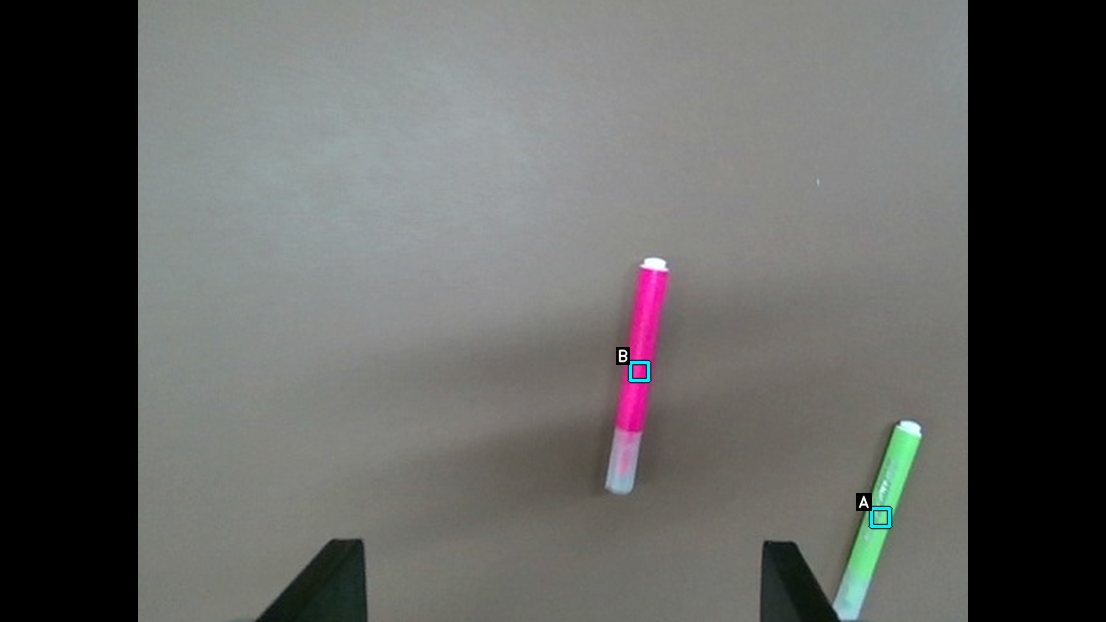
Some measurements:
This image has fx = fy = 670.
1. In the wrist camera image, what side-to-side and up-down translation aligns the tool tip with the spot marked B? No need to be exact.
right by 0.03m; up by 0.01m
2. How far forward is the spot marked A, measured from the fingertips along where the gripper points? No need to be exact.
about 0.23m
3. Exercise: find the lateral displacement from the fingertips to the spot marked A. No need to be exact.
right by 0.18m
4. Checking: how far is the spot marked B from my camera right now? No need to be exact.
about 0.37m
